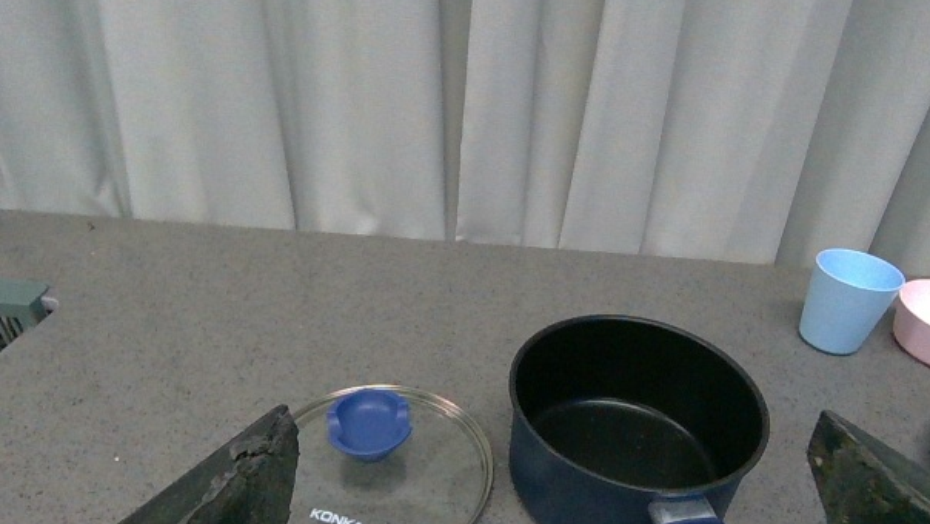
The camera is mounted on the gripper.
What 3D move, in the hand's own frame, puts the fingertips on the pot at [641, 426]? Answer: 10.9 cm to the right, 25.2 cm down, 30.0 cm forward.
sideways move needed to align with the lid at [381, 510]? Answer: 8.4 cm to the left.
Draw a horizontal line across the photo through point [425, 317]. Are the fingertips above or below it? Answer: Below.
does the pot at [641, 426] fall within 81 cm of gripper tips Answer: Yep.
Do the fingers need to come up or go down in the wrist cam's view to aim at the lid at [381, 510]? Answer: Down.
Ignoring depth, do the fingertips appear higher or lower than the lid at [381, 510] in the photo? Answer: Higher.
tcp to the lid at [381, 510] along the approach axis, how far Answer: 21.1 cm.
